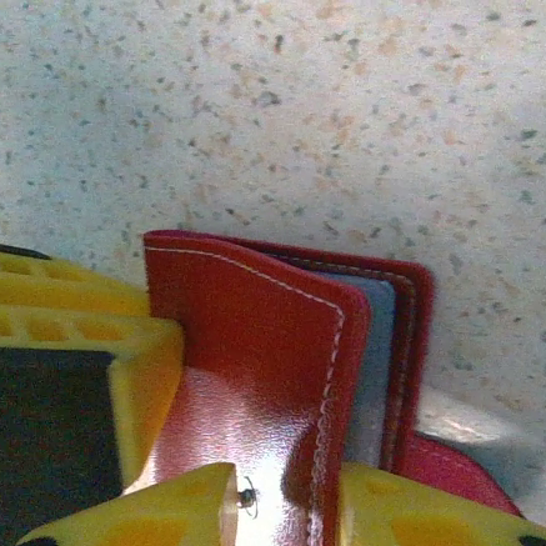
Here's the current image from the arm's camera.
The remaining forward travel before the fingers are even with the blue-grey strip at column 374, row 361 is 2.0 cm.
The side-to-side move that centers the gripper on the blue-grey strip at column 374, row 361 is 1.9 cm to the right.
